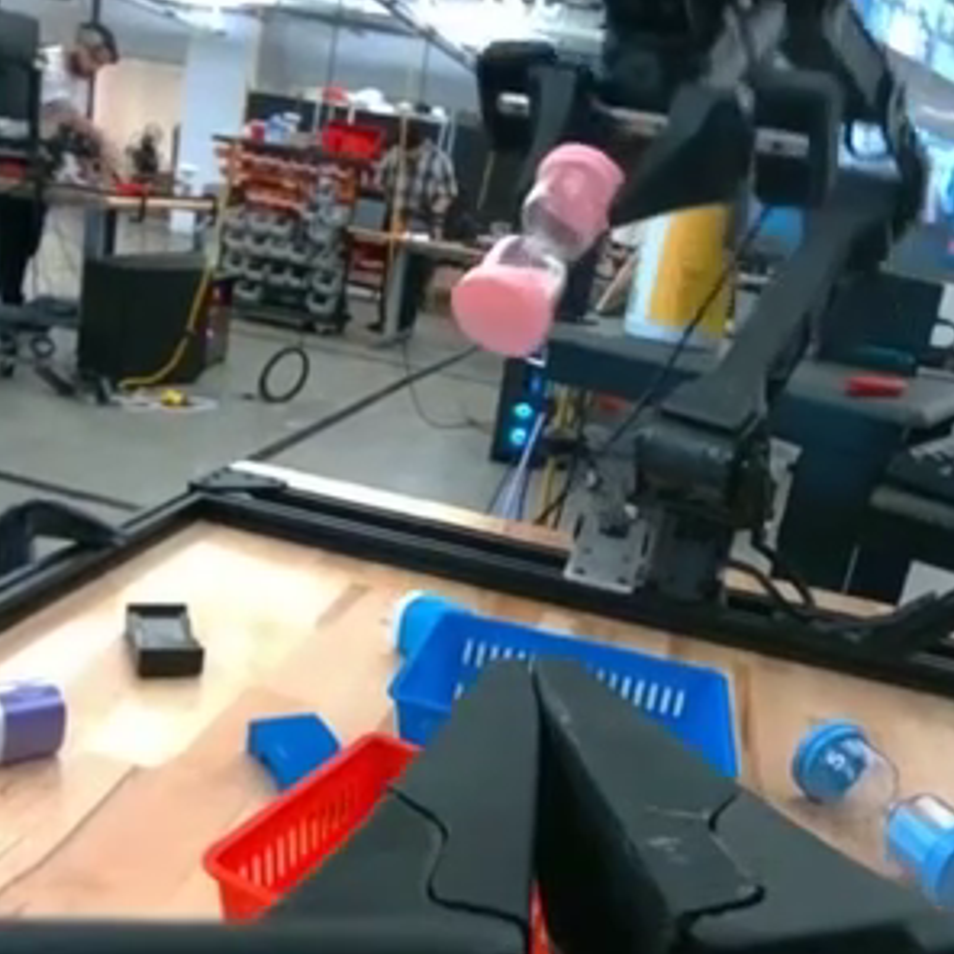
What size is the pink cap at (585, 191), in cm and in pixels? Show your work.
True size: about 4.0 cm
Edge pixels: (552, 150), (607, 217)
Apparent size = sqrt((607 - 552)^2 + (217 - 150)^2) = 87 px
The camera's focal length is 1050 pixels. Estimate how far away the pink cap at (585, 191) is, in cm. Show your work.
Depth = focal length * true size / apparent size = 1050 * 4.0 / 87 = 48.3 cm
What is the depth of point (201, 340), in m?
4.721
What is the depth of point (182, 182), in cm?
494.3
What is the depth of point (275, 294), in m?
5.196
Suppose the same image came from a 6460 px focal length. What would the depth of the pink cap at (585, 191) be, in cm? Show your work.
Depth = focal length * true size / apparent size = 6460 * 4.0 / 87 = 297.0 cm
